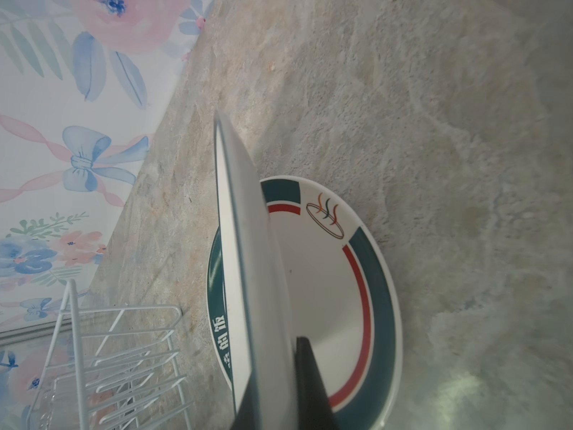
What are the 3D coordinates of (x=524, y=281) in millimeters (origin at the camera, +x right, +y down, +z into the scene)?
(105, 27, 107)

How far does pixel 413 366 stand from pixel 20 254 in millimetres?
746

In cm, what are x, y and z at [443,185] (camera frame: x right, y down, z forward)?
(8.3, -1.5, 12.8)

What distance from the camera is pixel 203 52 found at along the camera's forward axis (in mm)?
299

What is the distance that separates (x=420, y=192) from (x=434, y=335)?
0.236ft

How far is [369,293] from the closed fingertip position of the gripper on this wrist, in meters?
0.068

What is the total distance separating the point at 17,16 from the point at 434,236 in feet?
1.485

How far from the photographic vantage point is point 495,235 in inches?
4.51

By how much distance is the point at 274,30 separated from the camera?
21.8cm

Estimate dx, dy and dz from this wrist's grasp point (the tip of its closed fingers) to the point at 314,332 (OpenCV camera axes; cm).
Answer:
(2.2, 2.7, 7.4)

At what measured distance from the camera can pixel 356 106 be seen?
163 millimetres

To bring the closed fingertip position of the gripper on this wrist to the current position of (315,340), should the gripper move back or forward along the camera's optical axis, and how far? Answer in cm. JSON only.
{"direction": "forward", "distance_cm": 7.3}

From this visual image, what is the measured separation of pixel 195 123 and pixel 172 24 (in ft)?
0.457

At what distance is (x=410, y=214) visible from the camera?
13.8cm

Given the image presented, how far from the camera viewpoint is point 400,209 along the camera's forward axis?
0.466 feet

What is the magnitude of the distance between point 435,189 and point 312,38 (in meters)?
0.144

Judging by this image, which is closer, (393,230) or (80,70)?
(393,230)

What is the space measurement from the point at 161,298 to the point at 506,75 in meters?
0.409

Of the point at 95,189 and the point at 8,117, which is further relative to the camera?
the point at 95,189

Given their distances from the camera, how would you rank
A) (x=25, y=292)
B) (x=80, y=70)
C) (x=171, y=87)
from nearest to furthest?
(x=80, y=70) → (x=171, y=87) → (x=25, y=292)

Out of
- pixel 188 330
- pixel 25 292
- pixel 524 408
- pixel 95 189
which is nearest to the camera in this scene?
pixel 524 408

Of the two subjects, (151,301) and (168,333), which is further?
(151,301)

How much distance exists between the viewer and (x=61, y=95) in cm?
33.1

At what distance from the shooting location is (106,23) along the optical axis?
11.62 inches

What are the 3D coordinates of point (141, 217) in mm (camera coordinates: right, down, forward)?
(-250, 4, 413)

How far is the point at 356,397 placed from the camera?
0.138 metres

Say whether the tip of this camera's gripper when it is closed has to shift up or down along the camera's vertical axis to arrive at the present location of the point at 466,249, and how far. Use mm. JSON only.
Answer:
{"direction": "up", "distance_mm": 34}
